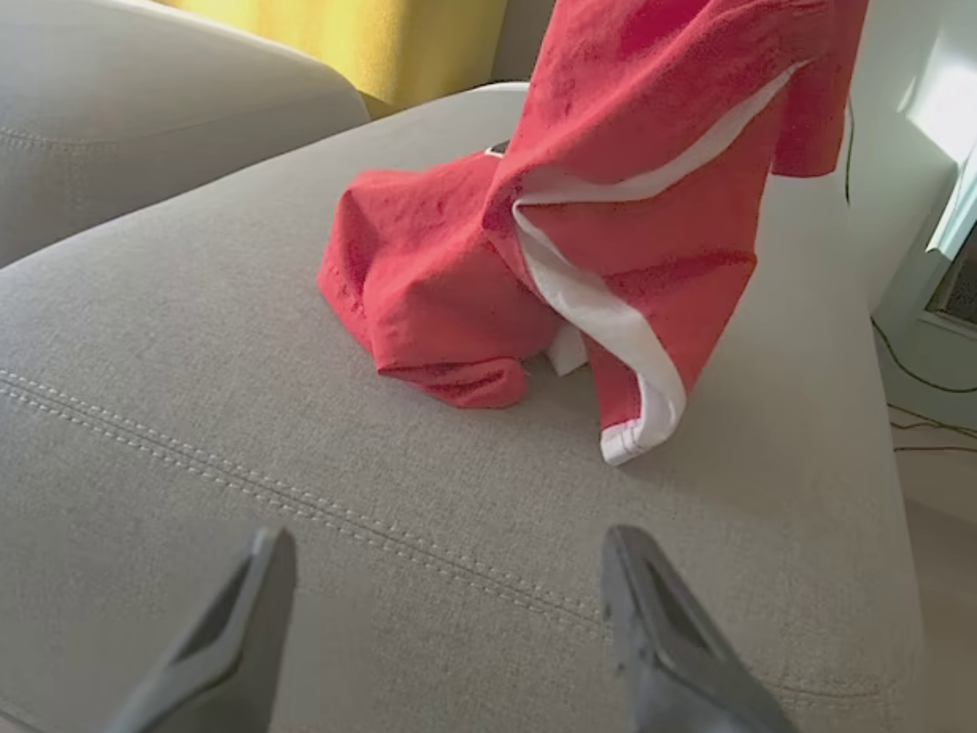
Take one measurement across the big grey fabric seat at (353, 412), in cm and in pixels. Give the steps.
True size: about 49.3 cm
Endpoints: (44, 251), (913, 704)
Size in the image = sqrt((913 - 44)^2 + (704 - 251)^2) = 980 px
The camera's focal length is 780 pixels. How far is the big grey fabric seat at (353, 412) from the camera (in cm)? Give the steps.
Distance from the camera = focal length * true size / size in the image = 780 * 49.3 / 980 = 39.2 cm
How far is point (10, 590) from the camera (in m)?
0.402
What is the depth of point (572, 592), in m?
0.324
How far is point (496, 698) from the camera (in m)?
0.324
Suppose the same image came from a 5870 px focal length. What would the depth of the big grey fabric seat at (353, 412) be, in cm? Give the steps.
Distance from the camera = focal length * true size / size in the image = 5870 * 49.3 / 980 = 295.3 cm
